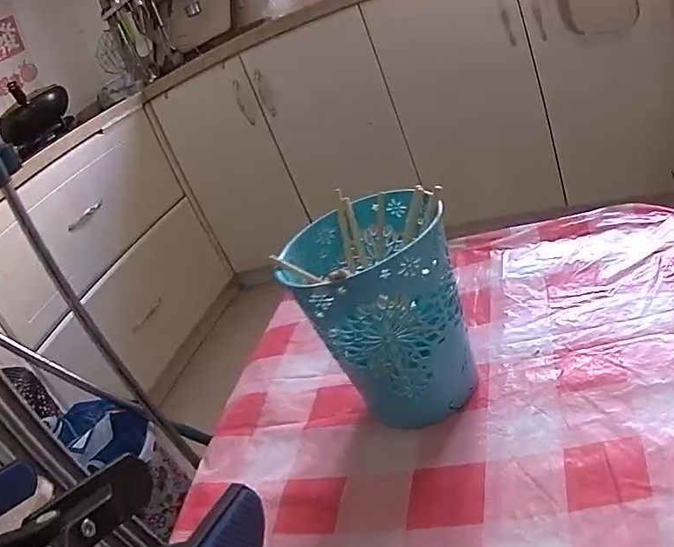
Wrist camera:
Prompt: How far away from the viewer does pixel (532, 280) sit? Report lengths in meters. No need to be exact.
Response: Looking through the camera, pixel (532, 280) is about 0.52 m away.

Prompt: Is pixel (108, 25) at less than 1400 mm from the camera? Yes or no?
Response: No.

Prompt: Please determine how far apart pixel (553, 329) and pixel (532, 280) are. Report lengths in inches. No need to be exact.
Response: A straight line from pixel (553, 329) to pixel (532, 280) would be 3 in long.

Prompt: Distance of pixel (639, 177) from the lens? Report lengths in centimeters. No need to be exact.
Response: Along the camera's viewing axis, pixel (639, 177) is 121 cm out.

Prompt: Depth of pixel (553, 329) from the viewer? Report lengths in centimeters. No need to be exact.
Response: The estimated depth of pixel (553, 329) from the camera is 45 cm.

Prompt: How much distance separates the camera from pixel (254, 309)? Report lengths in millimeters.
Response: The estimated depth of pixel (254, 309) from the camera is 1758 mm.

